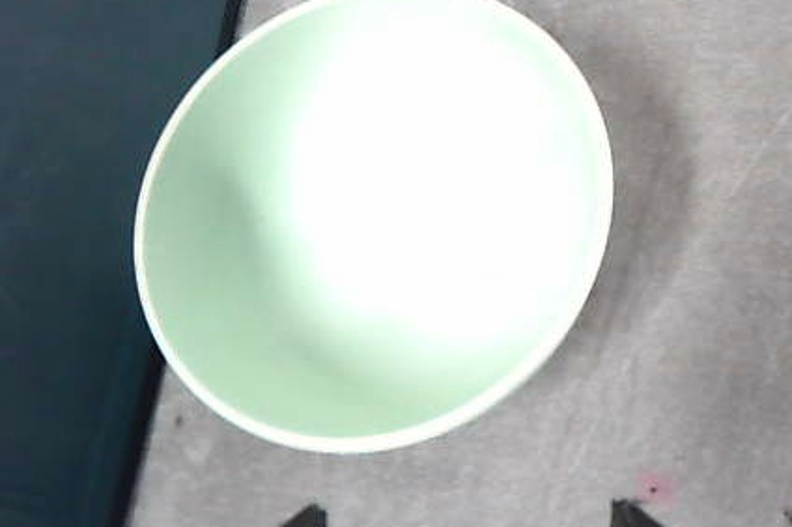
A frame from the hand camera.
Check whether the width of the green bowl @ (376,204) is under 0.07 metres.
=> no
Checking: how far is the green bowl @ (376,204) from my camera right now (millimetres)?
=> Around 294 millimetres.
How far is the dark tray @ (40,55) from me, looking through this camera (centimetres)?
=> Close to 33.9 centimetres.
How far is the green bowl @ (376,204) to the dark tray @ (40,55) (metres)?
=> My estimate is 0.160 metres.
